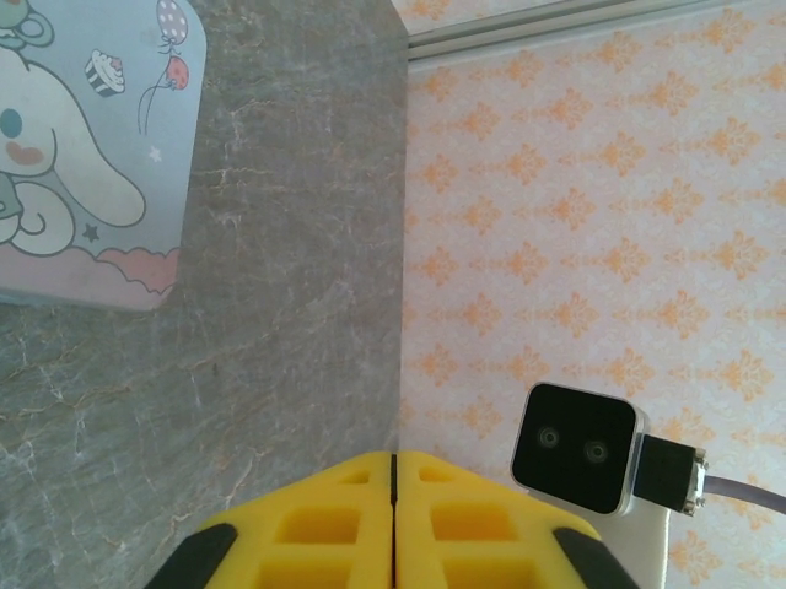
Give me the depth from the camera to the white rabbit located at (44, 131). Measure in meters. 0.143
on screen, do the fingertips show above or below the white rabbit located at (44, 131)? below
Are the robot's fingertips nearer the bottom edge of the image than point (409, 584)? no
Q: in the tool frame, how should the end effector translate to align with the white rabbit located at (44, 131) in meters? left 0.105, up 0.054
